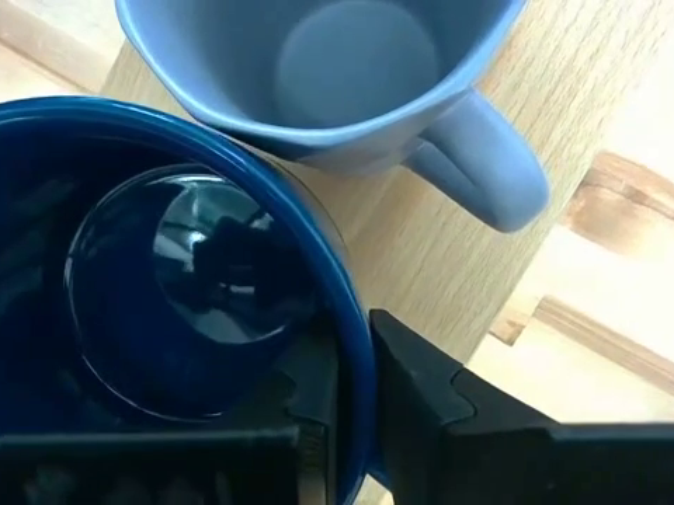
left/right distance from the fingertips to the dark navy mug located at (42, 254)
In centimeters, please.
left: 9.5 centimeters
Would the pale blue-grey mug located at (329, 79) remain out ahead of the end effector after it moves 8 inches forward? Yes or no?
no
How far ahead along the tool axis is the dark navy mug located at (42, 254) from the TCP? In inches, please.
1.3 inches
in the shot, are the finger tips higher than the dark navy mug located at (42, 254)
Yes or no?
no
